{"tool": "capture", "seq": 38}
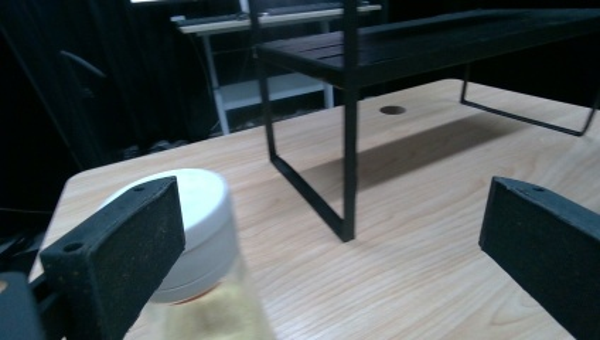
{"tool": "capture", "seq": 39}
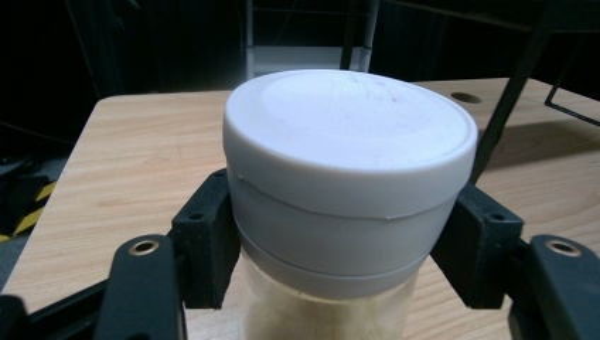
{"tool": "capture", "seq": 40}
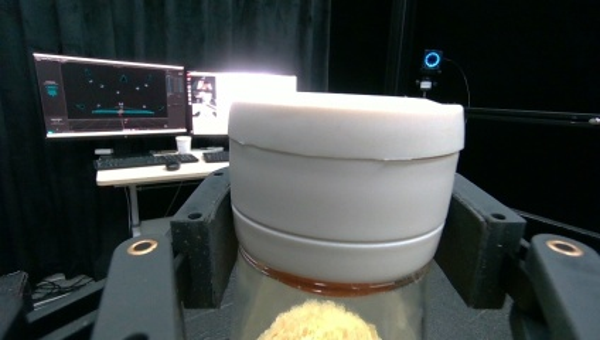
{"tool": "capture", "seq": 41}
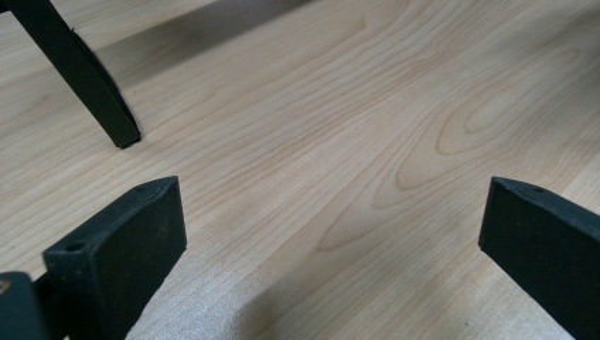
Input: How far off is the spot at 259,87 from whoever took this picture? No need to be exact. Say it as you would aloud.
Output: Three hundred thirty-two millimetres
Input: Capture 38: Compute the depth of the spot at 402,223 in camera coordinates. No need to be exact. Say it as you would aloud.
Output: Three hundred sixty-seven millimetres
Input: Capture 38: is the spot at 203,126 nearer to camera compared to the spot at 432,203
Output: No
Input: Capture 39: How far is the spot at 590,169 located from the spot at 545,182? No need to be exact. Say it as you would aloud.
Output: Ninety-four millimetres
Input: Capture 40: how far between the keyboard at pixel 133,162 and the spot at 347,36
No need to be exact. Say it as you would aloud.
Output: One thousand one hundred three millimetres
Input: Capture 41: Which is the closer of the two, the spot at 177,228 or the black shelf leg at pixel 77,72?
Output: The spot at 177,228
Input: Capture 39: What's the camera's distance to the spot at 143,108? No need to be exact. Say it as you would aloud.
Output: Four hundred forty-eight millimetres
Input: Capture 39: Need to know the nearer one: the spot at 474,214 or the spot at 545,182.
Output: The spot at 474,214
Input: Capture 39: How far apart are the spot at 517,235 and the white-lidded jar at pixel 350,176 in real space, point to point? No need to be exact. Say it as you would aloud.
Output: Forty-four millimetres
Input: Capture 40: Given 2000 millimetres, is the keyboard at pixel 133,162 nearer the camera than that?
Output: Yes
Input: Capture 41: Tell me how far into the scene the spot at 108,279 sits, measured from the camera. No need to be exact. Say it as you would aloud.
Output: Sixty-one millimetres
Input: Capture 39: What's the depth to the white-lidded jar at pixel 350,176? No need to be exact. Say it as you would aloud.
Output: Fifty-three millimetres
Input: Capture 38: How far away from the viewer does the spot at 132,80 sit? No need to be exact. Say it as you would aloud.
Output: One thousand seven hundred twenty-two millimetres
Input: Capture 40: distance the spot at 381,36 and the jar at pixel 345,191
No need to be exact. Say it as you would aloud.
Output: One thousand three hundred sixty millimetres
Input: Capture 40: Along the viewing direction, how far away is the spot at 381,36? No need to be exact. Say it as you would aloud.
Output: One thousand two hundred fifty-seven millimetres
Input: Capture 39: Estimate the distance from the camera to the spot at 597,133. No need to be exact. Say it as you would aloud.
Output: Five hundred four millimetres
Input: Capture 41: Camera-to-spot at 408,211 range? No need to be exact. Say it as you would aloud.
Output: Two hundred fifteen millimetres
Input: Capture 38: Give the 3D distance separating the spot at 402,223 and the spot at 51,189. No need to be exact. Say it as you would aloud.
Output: One thousand one hundred seventy-one millimetres
